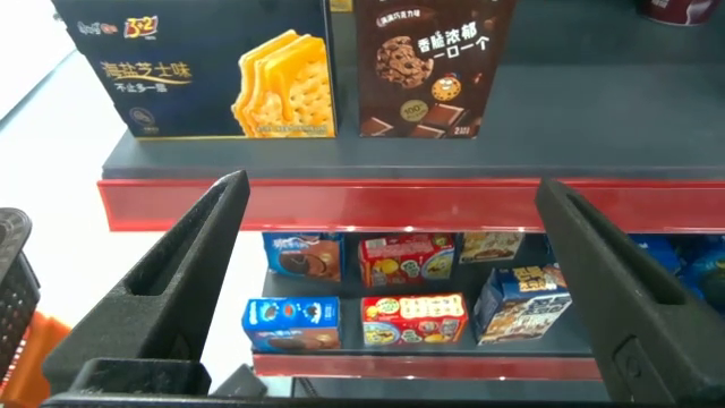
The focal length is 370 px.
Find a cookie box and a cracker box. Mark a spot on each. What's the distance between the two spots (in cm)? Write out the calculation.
Cookie box: pixel (425, 62), depth: about 25.0 cm
Cracker box: pixel (215, 68), depth: about 25.7 cm
Difference in the image plane: about 14.6 cm
Depth difference = 25.7 - 25.0 = 0.7 cm
Straight-line distance = sqrt(difference in the image plane^2 + depth difference^2) = sqrt(14.6^2 + 0.7^2) = 14.6 cm
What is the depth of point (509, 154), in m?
0.278
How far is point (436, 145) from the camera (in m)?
0.286
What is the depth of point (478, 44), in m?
0.238
